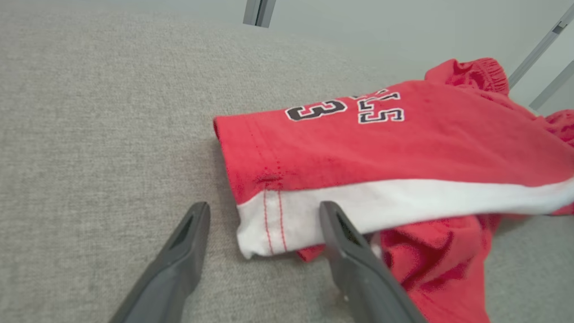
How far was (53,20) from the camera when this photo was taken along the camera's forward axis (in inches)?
7.58

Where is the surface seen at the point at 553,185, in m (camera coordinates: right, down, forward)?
(0.145, 0.013, 0.151)

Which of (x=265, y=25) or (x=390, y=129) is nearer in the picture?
(x=390, y=129)

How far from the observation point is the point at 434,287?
115 mm

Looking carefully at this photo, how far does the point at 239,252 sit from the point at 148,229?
0.119 feet

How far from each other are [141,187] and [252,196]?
48 millimetres

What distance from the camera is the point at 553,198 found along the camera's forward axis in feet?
0.476

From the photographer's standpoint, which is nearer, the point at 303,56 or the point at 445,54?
the point at 303,56

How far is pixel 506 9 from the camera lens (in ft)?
2.795

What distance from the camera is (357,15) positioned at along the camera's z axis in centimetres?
72.0

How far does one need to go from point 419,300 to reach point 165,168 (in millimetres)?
122

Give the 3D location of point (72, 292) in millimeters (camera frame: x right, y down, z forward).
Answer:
(-67, 41, 78)

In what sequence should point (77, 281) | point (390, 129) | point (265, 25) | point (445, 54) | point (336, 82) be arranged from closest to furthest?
point (77, 281)
point (390, 129)
point (336, 82)
point (265, 25)
point (445, 54)

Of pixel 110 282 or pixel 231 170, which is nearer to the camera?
pixel 110 282

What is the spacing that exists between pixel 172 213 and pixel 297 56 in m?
0.219

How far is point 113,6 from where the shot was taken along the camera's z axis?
0.813ft

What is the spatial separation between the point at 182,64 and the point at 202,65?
1.5 cm

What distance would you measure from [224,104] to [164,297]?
5.10 inches

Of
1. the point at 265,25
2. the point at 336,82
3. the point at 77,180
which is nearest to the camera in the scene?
the point at 77,180

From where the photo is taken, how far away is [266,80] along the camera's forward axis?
216 millimetres

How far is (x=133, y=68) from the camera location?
0.570 ft

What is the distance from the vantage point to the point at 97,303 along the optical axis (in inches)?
3.07

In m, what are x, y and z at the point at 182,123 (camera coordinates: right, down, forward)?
(-0.056, -0.020, 0.149)
